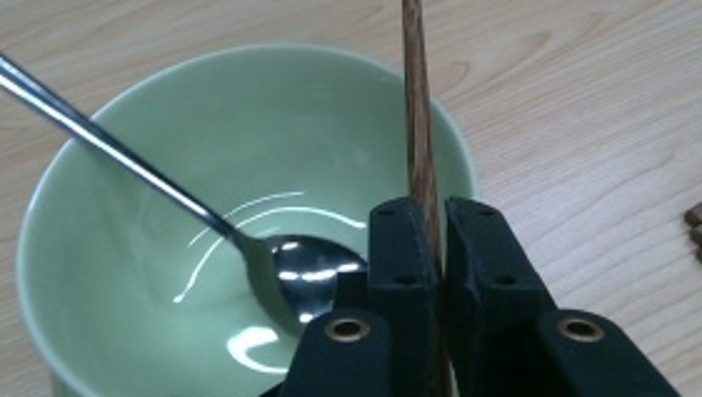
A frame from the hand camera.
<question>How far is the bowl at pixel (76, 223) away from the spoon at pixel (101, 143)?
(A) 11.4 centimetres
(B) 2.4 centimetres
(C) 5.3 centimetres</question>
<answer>(B)</answer>
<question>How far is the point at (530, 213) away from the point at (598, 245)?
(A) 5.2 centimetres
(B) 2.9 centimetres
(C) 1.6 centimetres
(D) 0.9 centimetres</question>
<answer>(B)</answer>
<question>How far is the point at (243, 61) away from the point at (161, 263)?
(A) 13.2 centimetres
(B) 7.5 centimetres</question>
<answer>(B)</answer>
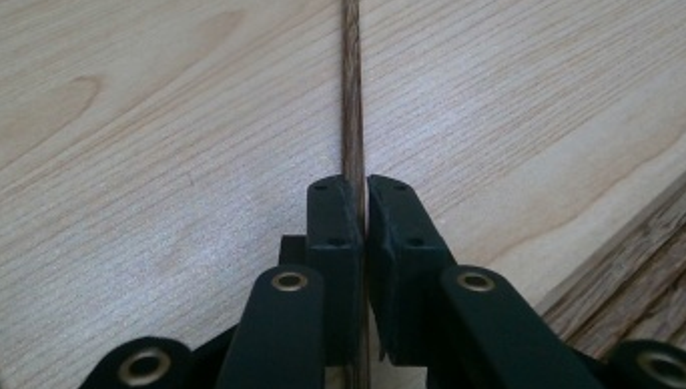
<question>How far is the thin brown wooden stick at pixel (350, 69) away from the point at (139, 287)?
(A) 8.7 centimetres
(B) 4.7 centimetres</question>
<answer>(A)</answer>
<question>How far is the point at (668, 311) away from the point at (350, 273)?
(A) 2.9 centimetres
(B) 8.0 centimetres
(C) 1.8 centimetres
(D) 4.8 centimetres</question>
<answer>(B)</answer>
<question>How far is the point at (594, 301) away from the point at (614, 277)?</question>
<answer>0.9 centimetres.</answer>
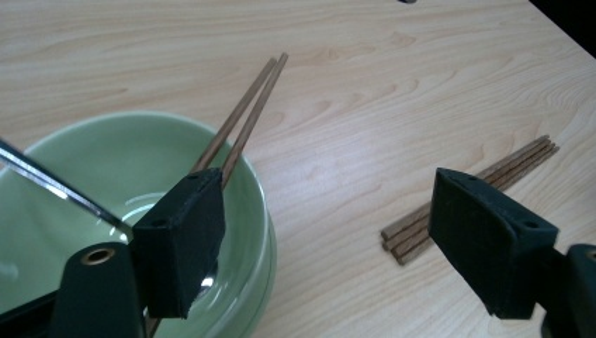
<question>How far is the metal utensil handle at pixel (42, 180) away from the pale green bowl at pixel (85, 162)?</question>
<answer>2.2 centimetres.</answer>
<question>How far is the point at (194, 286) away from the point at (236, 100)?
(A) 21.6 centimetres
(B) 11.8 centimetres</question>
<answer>(A)</answer>
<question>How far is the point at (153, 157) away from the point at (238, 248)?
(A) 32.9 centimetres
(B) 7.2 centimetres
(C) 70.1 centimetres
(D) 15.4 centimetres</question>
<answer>(B)</answer>
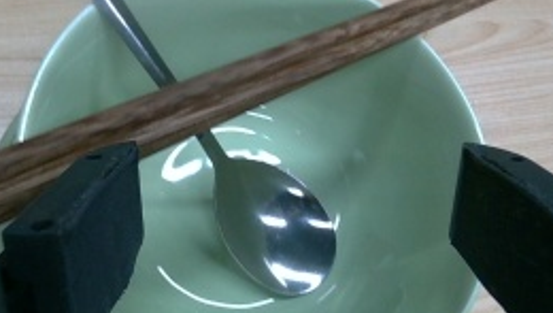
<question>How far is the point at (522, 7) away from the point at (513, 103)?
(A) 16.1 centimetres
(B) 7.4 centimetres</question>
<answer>(B)</answer>
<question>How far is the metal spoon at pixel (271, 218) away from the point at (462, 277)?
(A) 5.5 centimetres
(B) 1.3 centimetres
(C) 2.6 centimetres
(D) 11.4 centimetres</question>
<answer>(A)</answer>
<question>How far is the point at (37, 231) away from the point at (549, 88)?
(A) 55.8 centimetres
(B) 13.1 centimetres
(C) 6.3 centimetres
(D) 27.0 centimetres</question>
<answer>(D)</answer>
